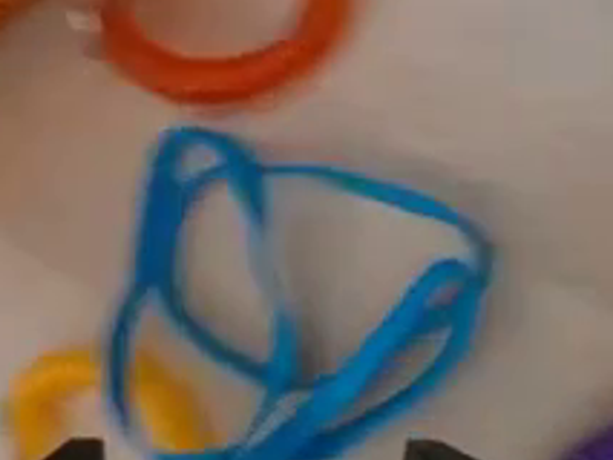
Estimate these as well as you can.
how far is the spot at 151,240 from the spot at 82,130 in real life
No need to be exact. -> Approximately 3 centimetres
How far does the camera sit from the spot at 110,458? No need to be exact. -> Approximately 21 centimetres
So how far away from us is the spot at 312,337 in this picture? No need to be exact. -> Approximately 19 centimetres
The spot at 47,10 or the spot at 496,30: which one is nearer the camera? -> The spot at 496,30
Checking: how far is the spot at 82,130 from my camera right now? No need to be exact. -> Approximately 21 centimetres
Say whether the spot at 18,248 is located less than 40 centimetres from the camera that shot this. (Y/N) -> Y
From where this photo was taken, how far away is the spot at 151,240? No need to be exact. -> Approximately 20 centimetres
